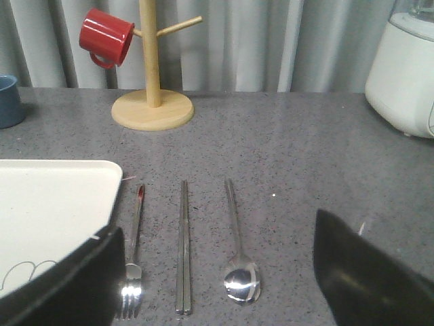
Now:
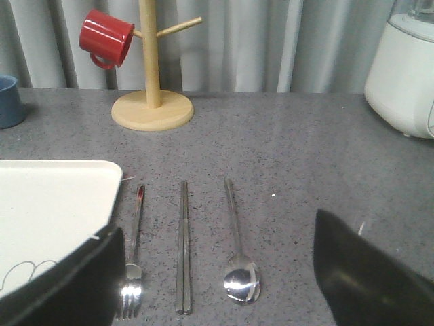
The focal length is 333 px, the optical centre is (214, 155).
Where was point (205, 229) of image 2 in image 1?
[206, 229]
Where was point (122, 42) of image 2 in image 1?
[122, 41]
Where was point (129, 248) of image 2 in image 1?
[129, 248]
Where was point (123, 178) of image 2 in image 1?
[123, 178]
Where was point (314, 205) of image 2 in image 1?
[314, 205]
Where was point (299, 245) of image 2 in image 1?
[299, 245]
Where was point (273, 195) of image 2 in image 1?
[274, 195]
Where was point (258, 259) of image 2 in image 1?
[258, 259]
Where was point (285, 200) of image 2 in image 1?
[286, 200]
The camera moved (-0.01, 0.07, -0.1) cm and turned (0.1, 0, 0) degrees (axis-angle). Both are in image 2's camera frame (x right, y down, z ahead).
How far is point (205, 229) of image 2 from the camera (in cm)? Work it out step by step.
Match in image 1: (206, 229)
Lens distortion: small
With the camera's turn undone = (206, 229) rotated by (-0.1, 0, 0) degrees = (206, 230)
Disparity in x = 206 - 205 = 1 px, too small to triangulate
Depth by eye ~ 38.9 cm
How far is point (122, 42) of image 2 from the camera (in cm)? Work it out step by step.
Match in image 1: (122, 41)
Lens distortion: small
With the camera's turn undone = (122, 41) rotated by (-0.1, 0, 0) degrees = (122, 42)
Disparity in x = 122 - 122 = 0 px, too small to triangulate
Depth by eye ~ 52.9 cm
